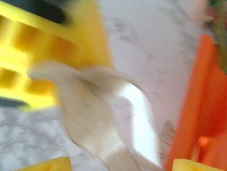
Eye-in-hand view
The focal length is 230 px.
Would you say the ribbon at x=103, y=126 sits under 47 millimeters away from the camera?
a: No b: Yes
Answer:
a
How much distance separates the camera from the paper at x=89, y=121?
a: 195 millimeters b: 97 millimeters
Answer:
b
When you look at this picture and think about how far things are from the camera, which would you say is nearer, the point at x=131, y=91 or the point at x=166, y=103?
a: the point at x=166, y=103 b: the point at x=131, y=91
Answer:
b
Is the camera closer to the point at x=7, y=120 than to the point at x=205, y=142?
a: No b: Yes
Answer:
a
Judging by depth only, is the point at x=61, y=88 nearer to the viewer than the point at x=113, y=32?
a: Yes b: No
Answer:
a
